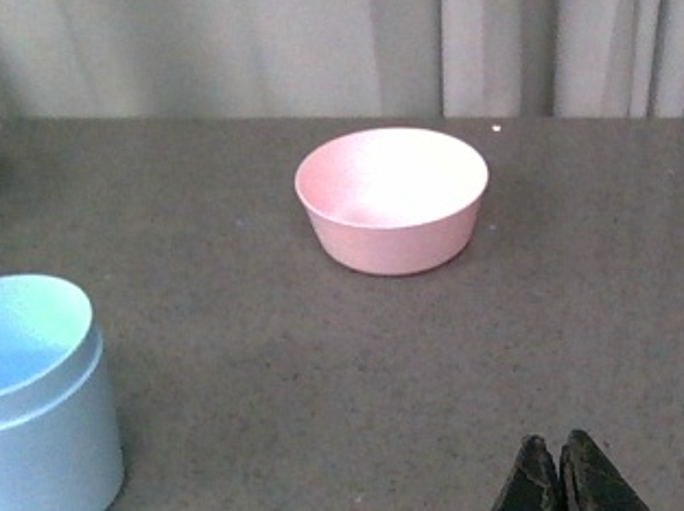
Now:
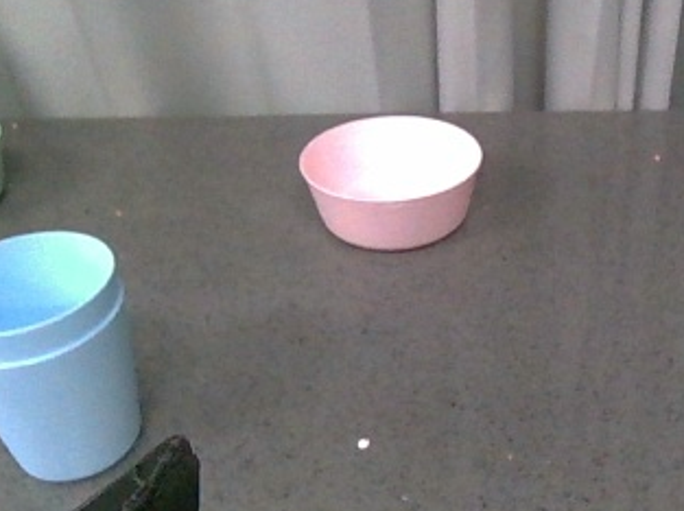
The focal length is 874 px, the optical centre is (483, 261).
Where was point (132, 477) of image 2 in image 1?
on the gripper
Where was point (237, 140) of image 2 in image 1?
[231, 146]
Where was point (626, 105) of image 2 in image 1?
[639, 112]
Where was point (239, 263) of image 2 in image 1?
[231, 286]
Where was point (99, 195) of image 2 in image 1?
[86, 206]
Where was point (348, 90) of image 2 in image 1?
[348, 90]
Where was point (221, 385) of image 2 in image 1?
[210, 428]
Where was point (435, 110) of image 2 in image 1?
[439, 113]
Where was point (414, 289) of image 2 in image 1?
[414, 320]
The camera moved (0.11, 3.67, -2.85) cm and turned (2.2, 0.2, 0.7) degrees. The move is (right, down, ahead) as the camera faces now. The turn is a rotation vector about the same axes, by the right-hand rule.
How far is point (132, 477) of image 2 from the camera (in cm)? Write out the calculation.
Match in image 1: it moves with the camera, so can't triangulate
Depth by eye ≈ 8.8 cm
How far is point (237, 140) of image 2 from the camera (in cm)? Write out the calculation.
Match in image 1: (231, 146)
Lens distortion: small
Without the rotation = (231, 146) rotated by (-2.2, -0.2, -0.7) degrees = (228, 183)
Parallax in y = 183 - 140 = 43 px
Pixels from centre = 183 - 261 = -78 px
Depth = (focal length * move down - pixels from centre * move ahead) / parallax = (874 * 3.67 - (-78) * (-2.85)) / 43 = (3207.58 - 222.3) / 43 = 2985.28 / 43 = 69.4 cm
